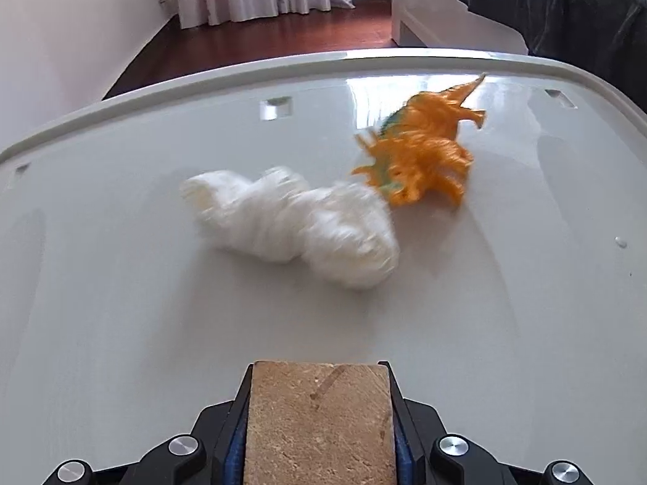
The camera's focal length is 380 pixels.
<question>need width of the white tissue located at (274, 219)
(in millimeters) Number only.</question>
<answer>35</answer>
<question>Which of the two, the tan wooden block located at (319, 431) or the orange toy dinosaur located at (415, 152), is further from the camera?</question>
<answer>orange toy dinosaur</answer>
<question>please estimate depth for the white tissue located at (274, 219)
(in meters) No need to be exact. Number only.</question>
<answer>0.15</answer>
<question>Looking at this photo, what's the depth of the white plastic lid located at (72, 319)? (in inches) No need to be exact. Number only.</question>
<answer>6</answer>
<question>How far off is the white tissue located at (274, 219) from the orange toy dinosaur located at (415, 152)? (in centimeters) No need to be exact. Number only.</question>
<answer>7</answer>
